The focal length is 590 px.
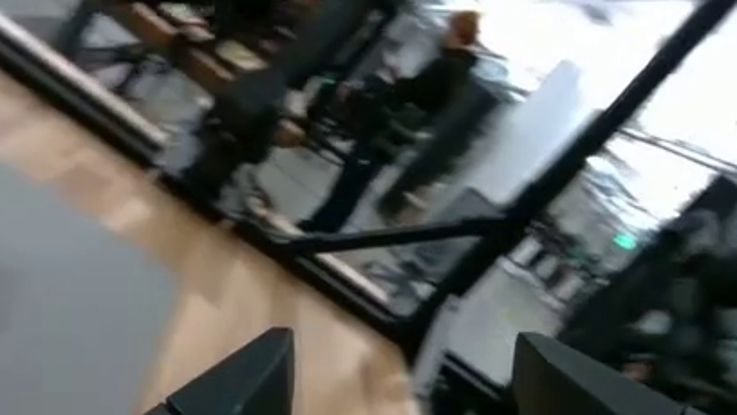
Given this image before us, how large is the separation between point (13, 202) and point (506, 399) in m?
0.751

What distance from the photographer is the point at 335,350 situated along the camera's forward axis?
0.694 meters

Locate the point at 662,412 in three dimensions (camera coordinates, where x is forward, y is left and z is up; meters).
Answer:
(0.072, -0.037, -0.026)

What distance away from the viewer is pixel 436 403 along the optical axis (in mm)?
882

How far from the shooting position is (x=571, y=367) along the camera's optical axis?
8.7 centimetres

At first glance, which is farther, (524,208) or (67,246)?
(524,208)

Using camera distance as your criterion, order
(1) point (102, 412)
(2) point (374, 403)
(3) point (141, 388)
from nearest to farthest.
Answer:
(1) point (102, 412) → (3) point (141, 388) → (2) point (374, 403)

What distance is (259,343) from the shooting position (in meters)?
0.098

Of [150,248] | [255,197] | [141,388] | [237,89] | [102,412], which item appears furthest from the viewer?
[255,197]

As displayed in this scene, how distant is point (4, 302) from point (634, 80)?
2.386 feet

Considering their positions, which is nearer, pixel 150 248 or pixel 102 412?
pixel 102 412

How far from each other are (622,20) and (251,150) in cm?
466.4

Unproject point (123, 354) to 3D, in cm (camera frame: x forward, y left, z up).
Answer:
(42.9, 18.4, -11.1)

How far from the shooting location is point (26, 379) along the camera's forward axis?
34.9 cm

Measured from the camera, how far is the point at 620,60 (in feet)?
15.493

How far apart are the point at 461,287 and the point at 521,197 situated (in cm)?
15.2

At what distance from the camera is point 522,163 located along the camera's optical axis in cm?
461.9

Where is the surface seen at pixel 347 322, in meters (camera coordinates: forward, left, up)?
(0.802, 0.029, -0.159)

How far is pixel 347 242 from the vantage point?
0.806 metres

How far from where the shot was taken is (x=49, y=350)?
38.1cm

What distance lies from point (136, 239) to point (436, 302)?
0.433 m

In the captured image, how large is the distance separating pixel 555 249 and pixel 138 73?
3.027 m

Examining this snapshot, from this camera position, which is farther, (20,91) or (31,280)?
(20,91)
